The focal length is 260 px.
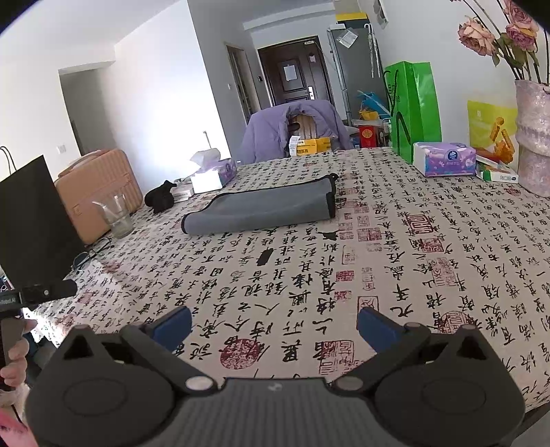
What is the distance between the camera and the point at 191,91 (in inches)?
102.88

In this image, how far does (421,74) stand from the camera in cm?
44.5

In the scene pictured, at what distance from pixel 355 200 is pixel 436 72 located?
120.5cm

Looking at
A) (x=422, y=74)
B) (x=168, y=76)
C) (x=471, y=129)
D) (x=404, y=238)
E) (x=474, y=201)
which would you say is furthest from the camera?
(x=168, y=76)

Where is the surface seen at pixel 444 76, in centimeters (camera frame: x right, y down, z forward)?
(84.2, -85.7, 85.2)

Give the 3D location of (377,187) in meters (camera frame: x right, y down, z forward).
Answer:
(0.211, -0.125, 0.494)

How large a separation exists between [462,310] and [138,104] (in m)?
3.980

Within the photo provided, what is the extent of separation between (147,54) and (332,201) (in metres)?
3.625

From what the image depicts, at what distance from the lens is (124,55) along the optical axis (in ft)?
7.754

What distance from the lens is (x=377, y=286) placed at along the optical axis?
272 millimetres

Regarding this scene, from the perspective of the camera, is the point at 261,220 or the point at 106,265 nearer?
the point at 261,220

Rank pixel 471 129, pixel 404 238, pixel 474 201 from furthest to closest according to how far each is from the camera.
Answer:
pixel 471 129 → pixel 474 201 → pixel 404 238

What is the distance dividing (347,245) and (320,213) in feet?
0.290

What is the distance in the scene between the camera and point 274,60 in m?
4.003

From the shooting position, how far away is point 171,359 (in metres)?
0.064

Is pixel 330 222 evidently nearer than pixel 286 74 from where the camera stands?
Yes

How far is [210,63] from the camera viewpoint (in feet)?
8.248

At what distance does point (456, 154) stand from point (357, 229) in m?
0.325

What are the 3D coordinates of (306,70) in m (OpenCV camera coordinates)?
(0.580, -3.403, 4.022)

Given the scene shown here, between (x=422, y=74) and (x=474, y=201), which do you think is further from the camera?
(x=422, y=74)

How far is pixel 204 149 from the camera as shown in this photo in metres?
3.050

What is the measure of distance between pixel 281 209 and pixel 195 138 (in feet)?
10.081

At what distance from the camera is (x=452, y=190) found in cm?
41.5
